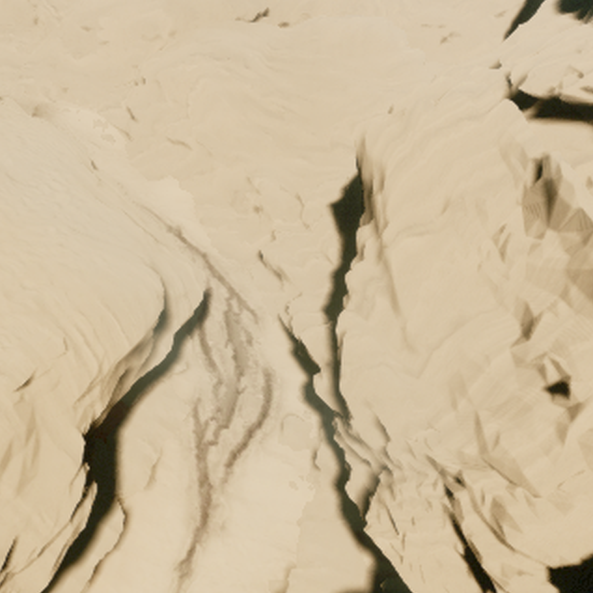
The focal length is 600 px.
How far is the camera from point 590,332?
17431 mm

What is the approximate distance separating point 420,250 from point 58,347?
506 inches

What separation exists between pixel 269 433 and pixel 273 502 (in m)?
3.09

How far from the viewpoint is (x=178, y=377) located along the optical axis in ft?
98.9

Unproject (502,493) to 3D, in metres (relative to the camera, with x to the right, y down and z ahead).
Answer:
(5.93, 5.49, 18.84)

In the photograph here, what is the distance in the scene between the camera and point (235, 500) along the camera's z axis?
28.3 m

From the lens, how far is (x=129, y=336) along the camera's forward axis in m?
22.1

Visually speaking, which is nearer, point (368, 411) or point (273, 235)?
point (368, 411)

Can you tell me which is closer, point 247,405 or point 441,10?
point 247,405

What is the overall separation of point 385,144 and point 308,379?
13475 mm

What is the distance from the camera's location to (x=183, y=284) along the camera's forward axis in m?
27.5

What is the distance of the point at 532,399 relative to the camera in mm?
18662

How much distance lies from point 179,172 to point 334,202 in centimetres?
1193

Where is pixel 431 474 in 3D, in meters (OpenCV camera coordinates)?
(4.57, 5.85, 22.01)

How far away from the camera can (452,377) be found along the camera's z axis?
71.9ft

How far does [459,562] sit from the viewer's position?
67.2 feet

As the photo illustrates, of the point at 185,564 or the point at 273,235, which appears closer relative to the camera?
the point at 185,564

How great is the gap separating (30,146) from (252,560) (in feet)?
67.3

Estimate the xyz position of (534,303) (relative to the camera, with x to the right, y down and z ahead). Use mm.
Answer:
(7584, 47, 19788)

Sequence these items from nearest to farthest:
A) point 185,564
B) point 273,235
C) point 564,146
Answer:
point 564,146
point 185,564
point 273,235

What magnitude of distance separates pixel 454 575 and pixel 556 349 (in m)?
7.74

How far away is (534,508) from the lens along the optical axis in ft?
58.8

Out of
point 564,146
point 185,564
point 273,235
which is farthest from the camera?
point 273,235
